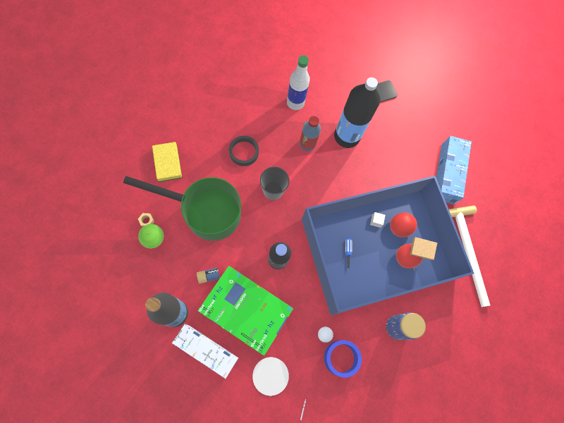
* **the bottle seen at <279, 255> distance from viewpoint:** 3.9 feet
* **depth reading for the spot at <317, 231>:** 4.4 feet
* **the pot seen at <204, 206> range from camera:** 4.4 feet
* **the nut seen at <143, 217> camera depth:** 4.3 feet
